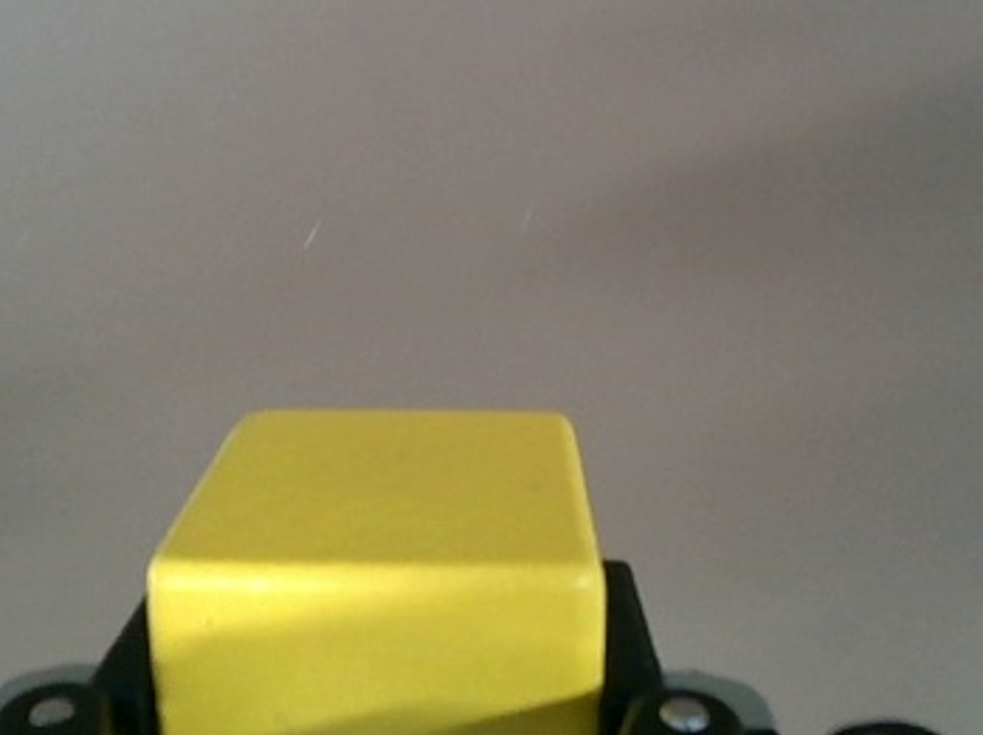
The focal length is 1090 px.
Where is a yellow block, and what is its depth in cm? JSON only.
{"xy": [373, 601], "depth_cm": 11.7}
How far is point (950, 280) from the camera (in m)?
0.525
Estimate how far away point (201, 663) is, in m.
0.118
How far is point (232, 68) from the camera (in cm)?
47.6
